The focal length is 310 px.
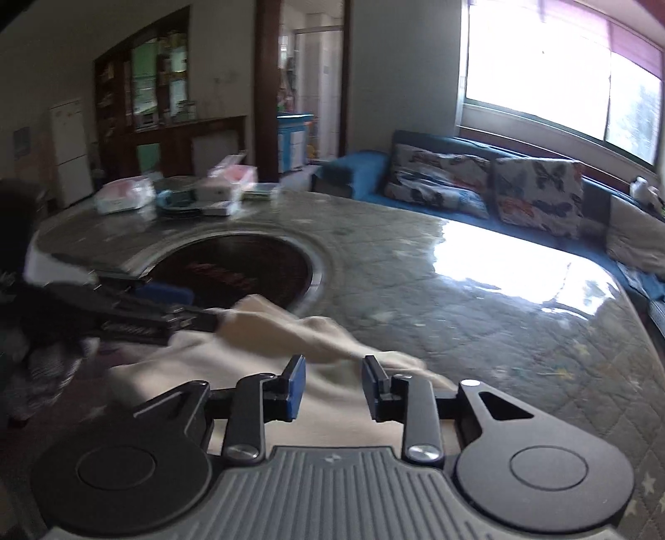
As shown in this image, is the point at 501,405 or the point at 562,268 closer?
the point at 501,405

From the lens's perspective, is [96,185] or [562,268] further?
[96,185]

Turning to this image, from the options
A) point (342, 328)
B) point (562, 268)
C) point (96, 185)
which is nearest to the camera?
point (342, 328)

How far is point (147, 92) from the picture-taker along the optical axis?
123.45 inches

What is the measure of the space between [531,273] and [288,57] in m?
4.072

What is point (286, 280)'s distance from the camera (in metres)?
0.355

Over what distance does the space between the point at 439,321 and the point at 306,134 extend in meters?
3.686

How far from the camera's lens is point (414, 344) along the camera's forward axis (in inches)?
10.57

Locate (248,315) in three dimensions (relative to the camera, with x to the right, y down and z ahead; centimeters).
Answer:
(-7.1, 2.2, 25.0)

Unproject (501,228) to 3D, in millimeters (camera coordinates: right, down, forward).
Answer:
(878, -318, 1418)

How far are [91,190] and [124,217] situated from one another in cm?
401.0

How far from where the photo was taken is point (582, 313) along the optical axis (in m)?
0.307

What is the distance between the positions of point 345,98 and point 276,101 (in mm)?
728

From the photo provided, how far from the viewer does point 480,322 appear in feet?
0.970

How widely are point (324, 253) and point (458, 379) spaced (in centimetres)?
24.2

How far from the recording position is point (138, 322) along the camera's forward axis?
0.507ft

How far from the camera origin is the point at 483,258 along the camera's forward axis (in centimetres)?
41.5

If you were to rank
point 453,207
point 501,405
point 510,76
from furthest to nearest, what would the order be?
point 510,76, point 453,207, point 501,405

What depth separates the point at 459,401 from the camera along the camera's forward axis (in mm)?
83

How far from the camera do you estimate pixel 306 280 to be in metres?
0.354

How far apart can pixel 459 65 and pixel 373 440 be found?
7.108 ft

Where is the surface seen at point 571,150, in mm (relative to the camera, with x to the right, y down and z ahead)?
(1960, -1144, 1780)
